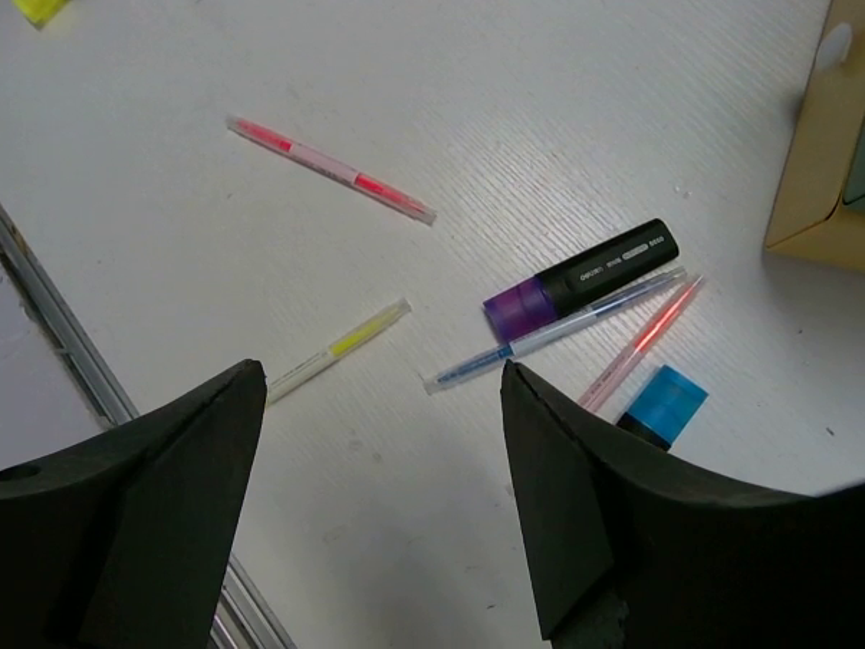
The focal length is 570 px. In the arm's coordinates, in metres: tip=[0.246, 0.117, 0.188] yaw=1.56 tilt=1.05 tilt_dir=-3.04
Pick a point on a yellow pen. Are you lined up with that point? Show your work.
Yellow pen: pixel (394, 312)
Spot straight below the gripper: (453, 388)
Offset right in the image ≈ -0.034 m
Offset up in the image ≈ 0.045 m
Image right, in the arm's axes = (cos(yaw), sin(yaw)) = (cos(1.56), sin(1.56)) = (0.011, 1.000)
Image up, in the arm's axes = (-sin(yaw), cos(yaw)) = (-1.000, 0.011)
Move = offset right * image right + offset up * image up = -0.034 * (0.011, 1.000) + 0.045 * (-1.000, 0.011) = (-0.045, -0.034) m
Goal = tip + move = (0.246, 0.117) + (-0.045, -0.034) = (0.201, 0.083) m
Distance to move = sqrt((-0.045)^2 + (-0.034)^2) = 0.056 m
Lined up (within 0.02 m)? 0.056 >= 0.02, so no
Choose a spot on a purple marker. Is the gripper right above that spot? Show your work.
Purple marker: pixel (563, 289)
Spot straight below the gripper: (453, 388)
Offset right in the image ≈ 0.061 m
Offset up in the image ≈ 0.053 m
Image right, in the arm's axes = (cos(yaw), sin(yaw)) = (cos(1.56), sin(1.56)) = (0.011, 1.000)
Image up, in the arm's axes = (-sin(yaw), cos(yaw)) = (-1.000, 0.011)
Move = offset right * image right + offset up * image up = 0.061 * (0.011, 1.000) + 0.053 * (-1.000, 0.011) = (-0.052, 0.062) m
Goal = tip + move = (0.246, 0.117) + (-0.052, 0.062) = (0.194, 0.179) m
Distance to move = sqrt((-0.052)^2 + 0.062^2) = 0.081 m
Lined up (within 0.02 m)? 0.081 >= 0.02, so no
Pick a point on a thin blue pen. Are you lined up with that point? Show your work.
Thin blue pen: pixel (630, 296)
Spot straight below the gripper: (453, 388)
Offset right in the image ≈ 0.096 m
Offset up in the image ≈ 0.050 m
Image right, in the arm's axes = (cos(yaw), sin(yaw)) = (cos(1.56), sin(1.56)) = (0.011, 1.000)
Image up, in the arm's axes = (-sin(yaw), cos(yaw)) = (-1.000, 0.011)
Move = offset right * image right + offset up * image up = 0.096 * (0.011, 1.000) + 0.050 * (-1.000, 0.011) = (-0.049, 0.097) m
Goal = tip + move = (0.246, 0.117) + (-0.049, 0.097) = (0.197, 0.214) m
Distance to move = sqrt((-0.049)^2 + 0.097^2) = 0.109 m
Lined up (within 0.02 m)? 0.109 >= 0.02, so no
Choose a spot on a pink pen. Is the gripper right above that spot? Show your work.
Pink pen: pixel (298, 152)
Spot straight below the gripper: (453, 388)
Offset right in the image ≈ -0.096 m
Offset up in the image ≈ 0.145 m
Image right, in the arm's axes = (cos(yaw), sin(yaw)) = (cos(1.56), sin(1.56)) = (0.011, 1.000)
Image up, in the arm's axes = (-sin(yaw), cos(yaw)) = (-1.000, 0.011)
Move = offset right * image right + offset up * image up = -0.096 * (0.011, 1.000) + 0.145 * (-1.000, 0.011) = (-0.146, -0.094) m
Goal = tip + move = (0.246, 0.117) + (-0.146, -0.094) = (0.100, 0.023) m
Distance to move = sqrt((-0.146)^2 + (-0.094)^2) = 0.174 m
Lined up (within 0.02 m)? 0.174 >= 0.02, so no
